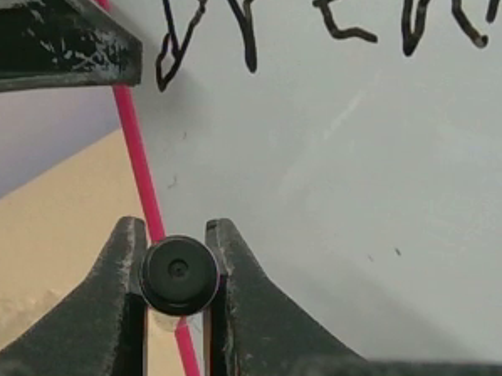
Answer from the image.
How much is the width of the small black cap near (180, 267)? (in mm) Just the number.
11
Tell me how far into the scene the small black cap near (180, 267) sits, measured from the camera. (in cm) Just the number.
10.9
